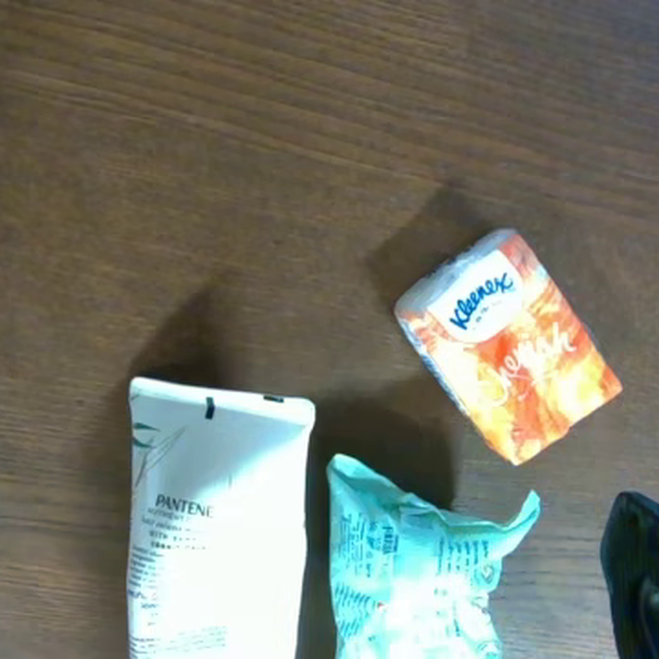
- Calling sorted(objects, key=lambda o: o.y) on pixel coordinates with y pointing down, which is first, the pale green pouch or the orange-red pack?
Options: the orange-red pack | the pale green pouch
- the orange-red pack
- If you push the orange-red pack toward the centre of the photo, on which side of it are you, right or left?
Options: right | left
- right
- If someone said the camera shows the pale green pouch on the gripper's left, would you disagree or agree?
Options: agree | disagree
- disagree
